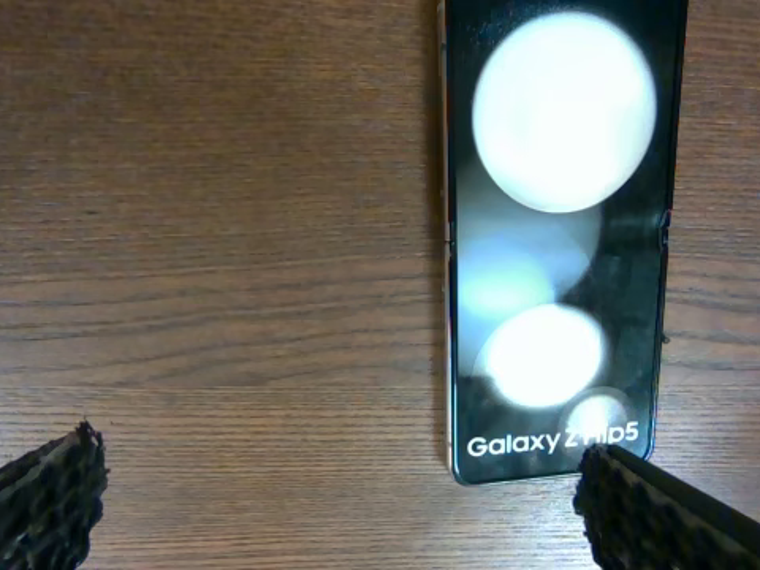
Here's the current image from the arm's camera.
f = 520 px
Prompt: Which gripper-frame move puts the fingers right at the phone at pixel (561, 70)? Say it as you would aloud.
Response: Right six centimetres, up six centimetres, forward nine centimetres

